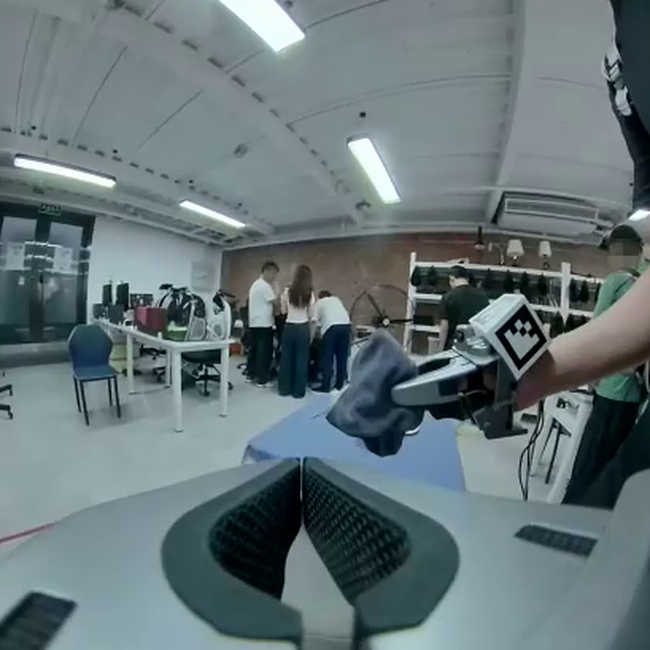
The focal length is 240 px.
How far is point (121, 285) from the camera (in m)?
2.664
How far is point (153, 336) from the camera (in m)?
2.021
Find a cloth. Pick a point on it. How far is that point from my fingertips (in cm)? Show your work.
Where the fingertips would meet: pixel (319, 452), depth ~ 11.0 cm
Cloth: pixel (367, 413), depth ~ 25.6 cm
Ahead = object depth - fingertip depth = 25.6 - 11.0 = 14.6 cm
Right of the fingertips ~ 6.4 cm
Down from the fingertips ~ 2.7 cm
Distance = sqrt(ahead**2 + right**2 + down**2) = sqrt(14.6**2 + 6.4**2 + 2.7**2) = 16.2 cm
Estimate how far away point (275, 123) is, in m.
1.840
